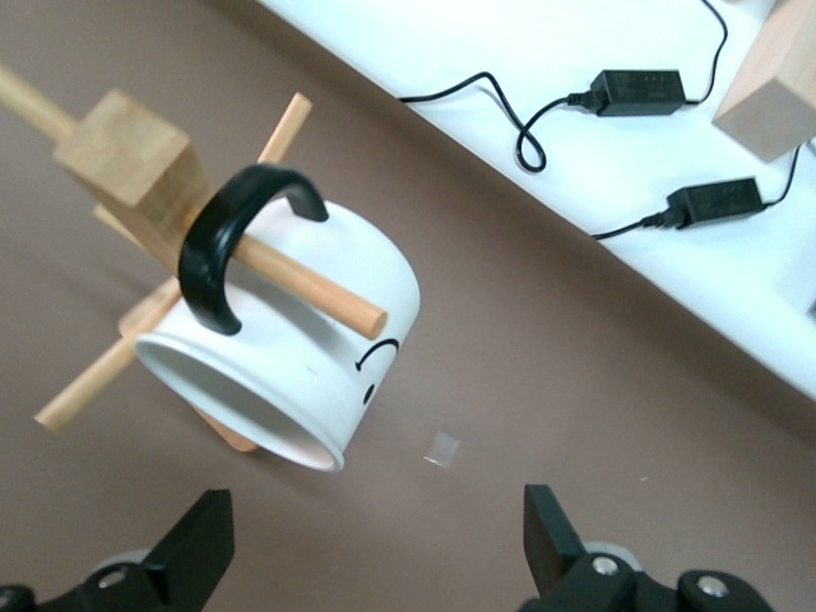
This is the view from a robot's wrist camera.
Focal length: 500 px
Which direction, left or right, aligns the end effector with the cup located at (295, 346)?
left
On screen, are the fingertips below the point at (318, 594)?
no
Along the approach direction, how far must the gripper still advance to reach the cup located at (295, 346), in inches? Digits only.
0.4
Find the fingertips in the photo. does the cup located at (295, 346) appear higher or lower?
higher
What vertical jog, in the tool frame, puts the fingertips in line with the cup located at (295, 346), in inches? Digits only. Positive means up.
+2.0
